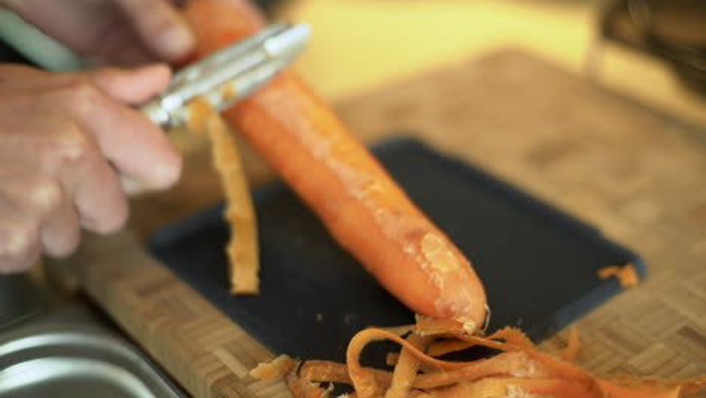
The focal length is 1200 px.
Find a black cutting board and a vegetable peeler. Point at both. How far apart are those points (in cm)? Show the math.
Black cutting board: pixel (353, 302), depth ≈ 51.8 cm
Vegetable peeler: pixel (228, 73), depth ≈ 52.6 cm
Difference across the image ≈ 11.4 cm
Depth difference = 52.6 - 51.8 = 0.8 cm
Distance = √(difference across the image² + depth difference²) = √(11.4² + 0.8²) = 11.4 cm
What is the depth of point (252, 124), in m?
0.554
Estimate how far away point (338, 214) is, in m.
0.522
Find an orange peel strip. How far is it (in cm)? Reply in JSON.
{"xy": [233, 195], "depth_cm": 54.2}
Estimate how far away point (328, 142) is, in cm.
53.5
